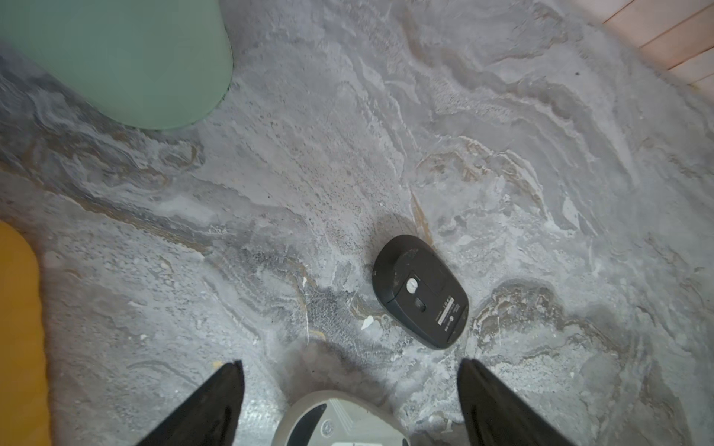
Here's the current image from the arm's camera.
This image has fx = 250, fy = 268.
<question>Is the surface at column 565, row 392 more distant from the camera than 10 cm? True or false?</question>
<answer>True</answer>
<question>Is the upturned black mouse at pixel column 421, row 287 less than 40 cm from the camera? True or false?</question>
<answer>True</answer>
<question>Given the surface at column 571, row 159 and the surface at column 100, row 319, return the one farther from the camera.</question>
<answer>The surface at column 571, row 159</answer>
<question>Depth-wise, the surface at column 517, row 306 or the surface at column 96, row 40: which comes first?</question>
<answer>The surface at column 96, row 40</answer>
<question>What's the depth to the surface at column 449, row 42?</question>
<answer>About 23.6 cm</answer>
